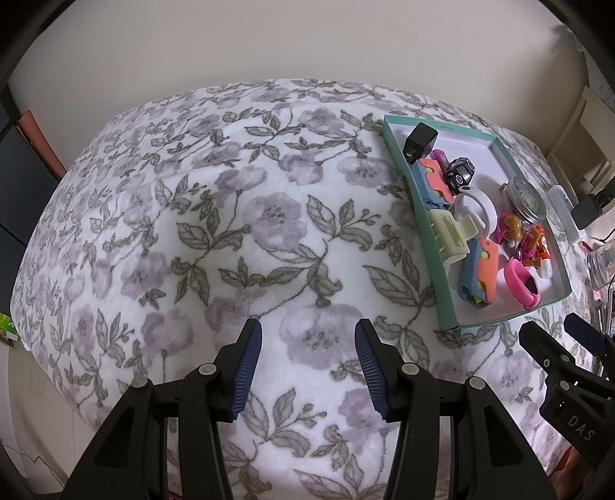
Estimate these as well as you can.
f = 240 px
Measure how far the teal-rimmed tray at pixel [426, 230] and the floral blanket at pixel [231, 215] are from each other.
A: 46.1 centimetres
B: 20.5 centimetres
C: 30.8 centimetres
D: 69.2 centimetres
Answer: B
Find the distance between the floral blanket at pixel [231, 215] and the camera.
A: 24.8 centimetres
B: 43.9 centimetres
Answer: A
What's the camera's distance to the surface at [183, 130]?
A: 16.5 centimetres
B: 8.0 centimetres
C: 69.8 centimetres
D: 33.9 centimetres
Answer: D
